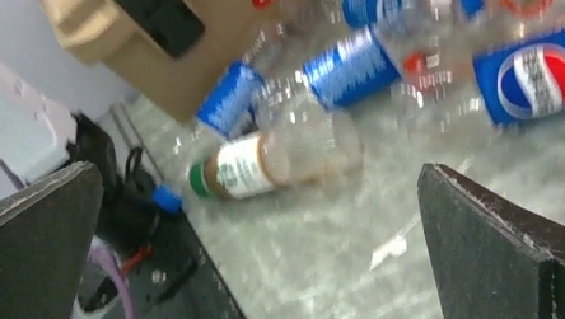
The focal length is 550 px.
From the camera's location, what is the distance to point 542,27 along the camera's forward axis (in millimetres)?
405

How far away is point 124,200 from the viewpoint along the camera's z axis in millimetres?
553

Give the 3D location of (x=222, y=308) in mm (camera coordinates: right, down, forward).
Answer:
(-53, 128, 492)

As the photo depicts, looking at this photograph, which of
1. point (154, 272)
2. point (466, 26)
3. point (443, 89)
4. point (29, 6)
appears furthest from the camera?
point (29, 6)

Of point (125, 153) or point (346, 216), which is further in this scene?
point (125, 153)

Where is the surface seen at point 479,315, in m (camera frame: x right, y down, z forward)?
(0.037, 0.030, 0.108)

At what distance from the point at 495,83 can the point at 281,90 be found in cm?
20.8

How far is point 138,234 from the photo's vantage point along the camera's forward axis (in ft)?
1.875

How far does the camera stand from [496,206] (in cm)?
10.8

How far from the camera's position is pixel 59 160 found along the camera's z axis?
0.484m

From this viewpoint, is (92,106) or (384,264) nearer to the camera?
(384,264)

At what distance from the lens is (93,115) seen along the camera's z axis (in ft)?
2.760

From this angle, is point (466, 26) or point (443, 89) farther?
point (466, 26)

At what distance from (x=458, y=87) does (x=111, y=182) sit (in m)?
0.323

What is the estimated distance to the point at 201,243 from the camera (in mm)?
557

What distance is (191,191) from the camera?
2.003 feet

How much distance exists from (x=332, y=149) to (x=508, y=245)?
15.06 inches

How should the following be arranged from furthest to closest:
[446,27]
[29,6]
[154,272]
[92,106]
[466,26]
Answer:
1. [92,106]
2. [29,6]
3. [154,272]
4. [446,27]
5. [466,26]

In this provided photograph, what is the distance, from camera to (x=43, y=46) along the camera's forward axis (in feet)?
2.480

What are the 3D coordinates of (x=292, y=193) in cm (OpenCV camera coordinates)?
(0.9, 3.1, 52.2)

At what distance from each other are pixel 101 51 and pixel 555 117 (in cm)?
41.9

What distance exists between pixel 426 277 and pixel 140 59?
36.5cm

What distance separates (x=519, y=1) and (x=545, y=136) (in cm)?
10.3
